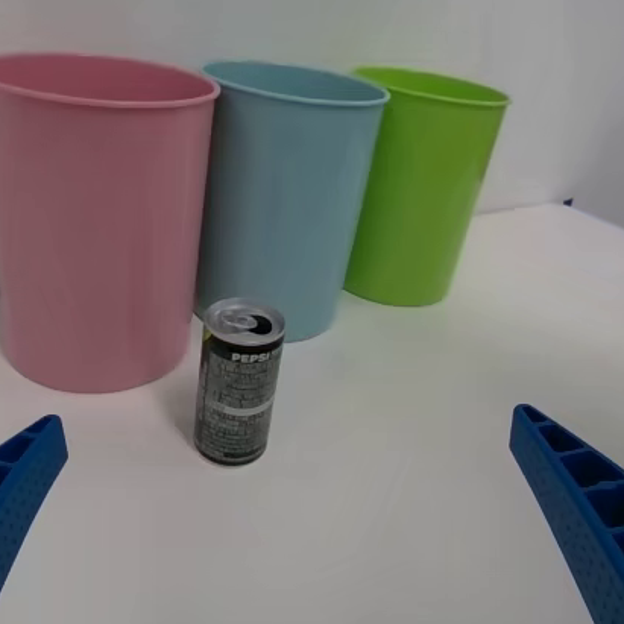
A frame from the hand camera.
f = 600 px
Estimate the distance between the camera and the dark metal can located at (240, 381). Reply in plain English.
Approximately 37.1 cm.
How wide should I open the fingers to get around the dark metal can located at (240, 381)? Reply in plain English.
Approximately 5.0 cm.
Longest side of the dark metal can located at (240, 381) — how long? Reply in plain English.
Best guess, 11.1 cm.
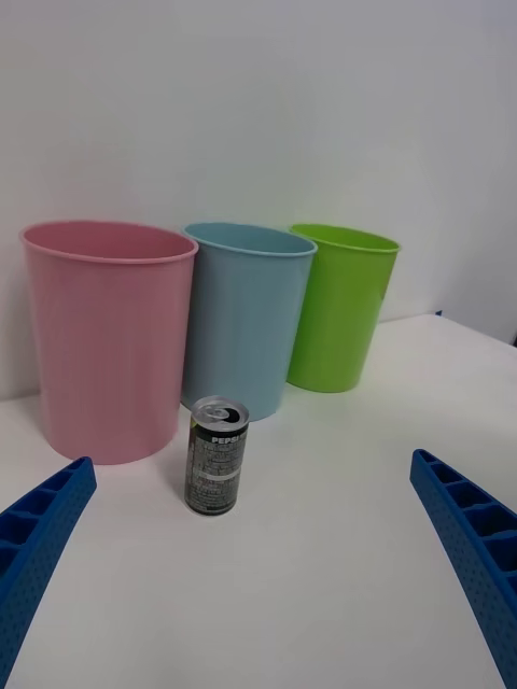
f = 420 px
Estimate the distance between the camera and the lime green bin located at (338, 305). Reply in plain English.
Approximately 58.3 cm.
How wide should I open the fingers to get around the small dark aluminum can located at (217, 457)? Reply in plain English.
Approximately 5.0 cm.
